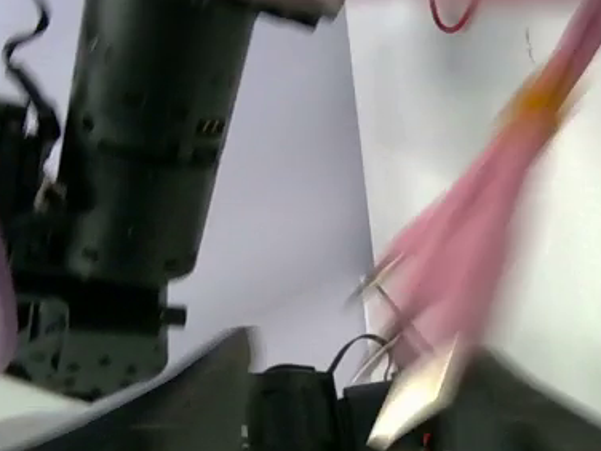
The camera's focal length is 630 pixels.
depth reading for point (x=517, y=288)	27 cm
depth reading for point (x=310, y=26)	22 cm
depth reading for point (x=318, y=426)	45 cm
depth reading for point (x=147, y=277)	26 cm
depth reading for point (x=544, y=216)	23 cm
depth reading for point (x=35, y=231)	24 cm
